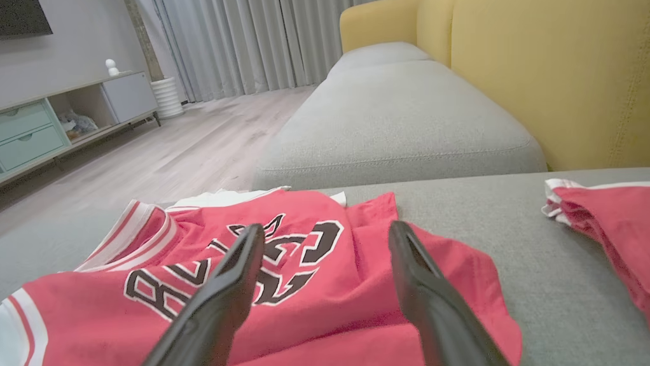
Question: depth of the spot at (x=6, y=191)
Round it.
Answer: ~1.9 metres

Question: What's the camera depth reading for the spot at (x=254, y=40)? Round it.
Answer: ~3.5 metres

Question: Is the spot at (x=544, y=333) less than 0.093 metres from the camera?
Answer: nope

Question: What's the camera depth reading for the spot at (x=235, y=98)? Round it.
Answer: ~3.7 metres

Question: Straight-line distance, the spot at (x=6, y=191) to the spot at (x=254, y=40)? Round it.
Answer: ~2.6 metres

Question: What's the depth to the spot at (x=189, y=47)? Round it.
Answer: ~3.7 metres

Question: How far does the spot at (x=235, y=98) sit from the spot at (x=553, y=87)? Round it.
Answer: ~3.5 metres

